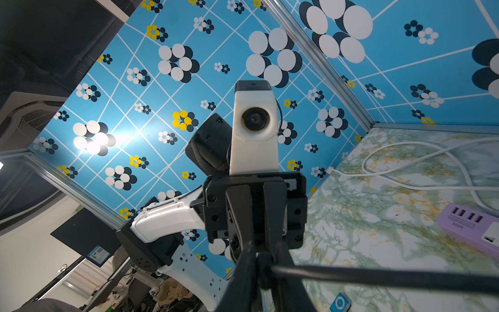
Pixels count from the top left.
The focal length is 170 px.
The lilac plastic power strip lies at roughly 296 millimeters from the camera.
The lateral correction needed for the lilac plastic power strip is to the right.
